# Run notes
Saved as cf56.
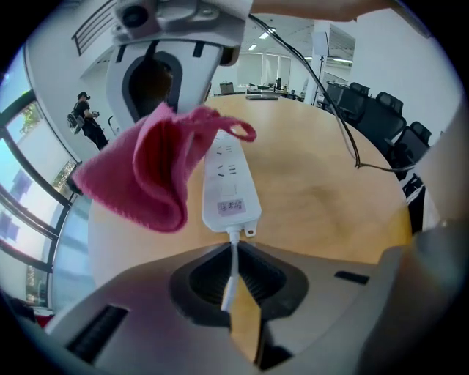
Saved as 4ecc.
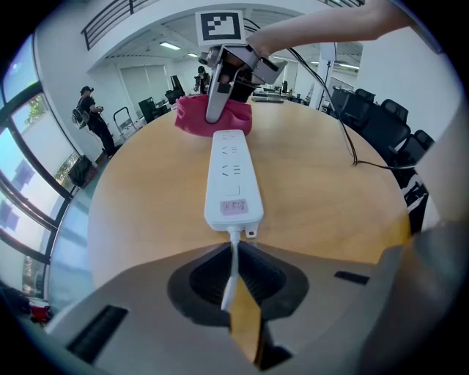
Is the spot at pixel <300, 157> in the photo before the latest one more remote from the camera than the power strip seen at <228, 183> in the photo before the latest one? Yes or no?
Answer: Yes.
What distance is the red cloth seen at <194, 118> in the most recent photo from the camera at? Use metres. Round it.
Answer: Close to 0.17 metres.
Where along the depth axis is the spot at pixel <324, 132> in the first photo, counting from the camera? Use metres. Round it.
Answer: Roughly 0.27 metres.
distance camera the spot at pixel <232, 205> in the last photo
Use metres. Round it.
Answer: 0.12 metres from the camera.
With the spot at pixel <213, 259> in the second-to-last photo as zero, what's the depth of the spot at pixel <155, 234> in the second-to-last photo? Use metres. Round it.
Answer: The spot at pixel <155, 234> in the second-to-last photo is 0.07 metres farther back.
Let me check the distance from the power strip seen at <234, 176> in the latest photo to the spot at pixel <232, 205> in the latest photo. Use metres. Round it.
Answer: I get 0.04 metres.
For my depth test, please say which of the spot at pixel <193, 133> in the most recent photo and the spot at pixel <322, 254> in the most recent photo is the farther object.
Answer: It's the spot at pixel <193, 133> in the most recent photo.
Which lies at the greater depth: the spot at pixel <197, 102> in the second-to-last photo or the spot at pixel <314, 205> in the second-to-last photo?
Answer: The spot at pixel <314, 205> in the second-to-last photo is more distant.
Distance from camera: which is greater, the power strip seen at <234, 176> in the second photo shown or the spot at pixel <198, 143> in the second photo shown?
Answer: The spot at pixel <198, 143> in the second photo shown sits farther back.
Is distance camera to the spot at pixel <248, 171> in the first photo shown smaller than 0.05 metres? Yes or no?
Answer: No.
